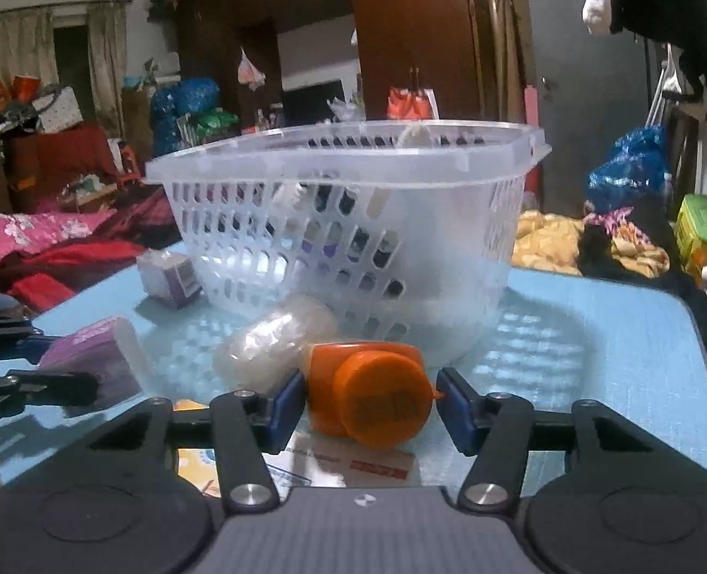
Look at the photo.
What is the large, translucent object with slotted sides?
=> A plastic basket
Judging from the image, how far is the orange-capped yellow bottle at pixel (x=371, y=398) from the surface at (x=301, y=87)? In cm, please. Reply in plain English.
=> Straight line: 339.3 cm.
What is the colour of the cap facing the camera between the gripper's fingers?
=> Orange
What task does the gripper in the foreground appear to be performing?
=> Grasping a capped bottle
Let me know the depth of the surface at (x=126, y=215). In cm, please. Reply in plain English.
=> 135.6 cm.
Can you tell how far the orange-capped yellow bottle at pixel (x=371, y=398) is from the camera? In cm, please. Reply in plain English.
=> The depth is 12.6 cm.
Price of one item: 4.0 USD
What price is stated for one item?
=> The stated price for one item is 4.0 USD.
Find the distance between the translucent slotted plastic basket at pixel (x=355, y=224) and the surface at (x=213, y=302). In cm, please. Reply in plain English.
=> It comes to 19.0 cm.
